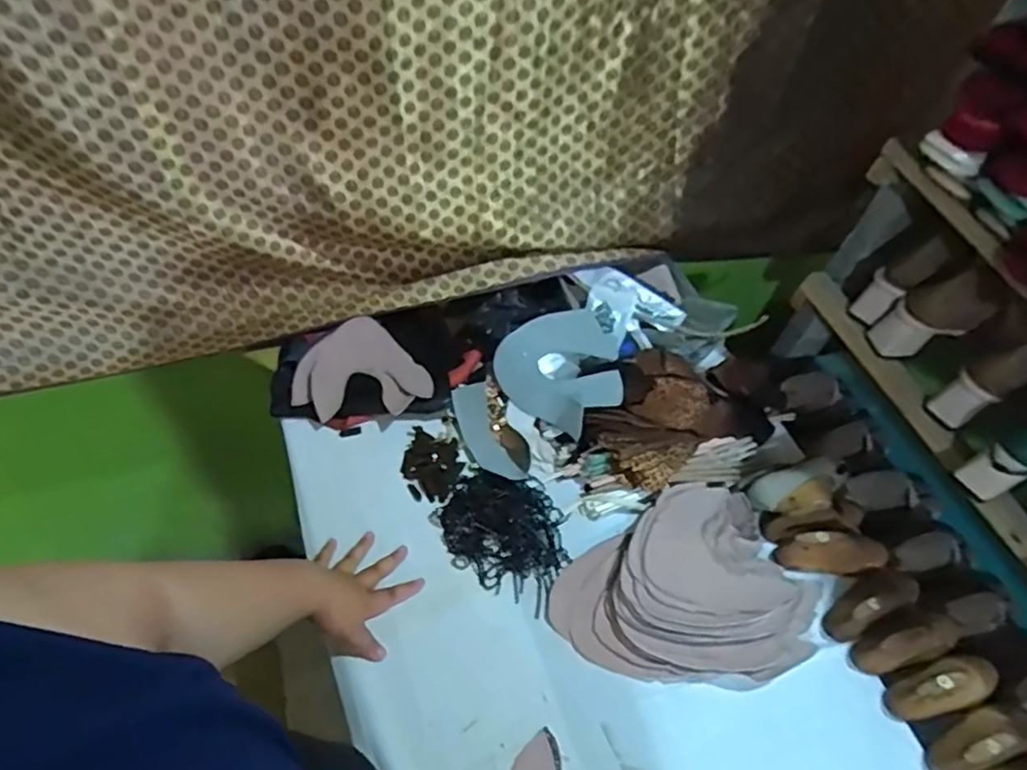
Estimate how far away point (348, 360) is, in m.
0.892
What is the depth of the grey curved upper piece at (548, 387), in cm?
89.6
